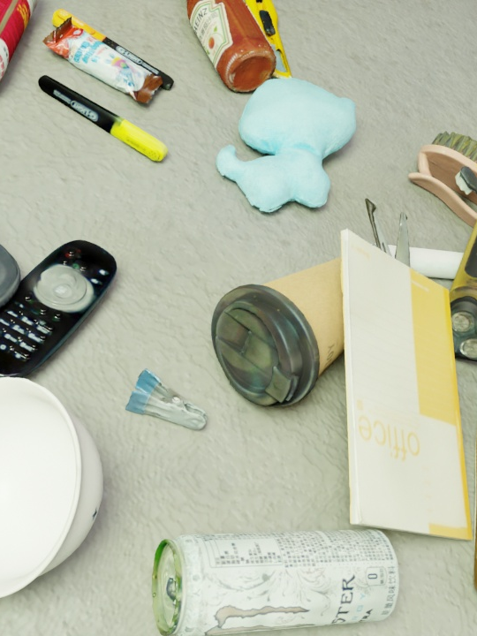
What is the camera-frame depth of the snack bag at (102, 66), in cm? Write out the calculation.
Edge pixels: (53, 30), (153, 95)
Physical size parallel to the image plane: about 10.8 cm
Size in pixels = sqrt((153 - 53)^2 + (95 - 30)^2) = 119 px
Focal length: about 810 px
Distance = focal length * physical size / size in pixels = 810 * 10.8 / 119 = 73.5 cm
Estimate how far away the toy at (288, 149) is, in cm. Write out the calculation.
Edge pixels: (313, 83), (259, 210)
Physical size parallel to the image plane: about 12.9 cm
Size in pixels = sqrt((313 - 259)^2 + (210 - 83)^2) = 138 px
Distance = focal length * physical size / size in pixels = 810 * 12.9 / 138 = 75.7 cm
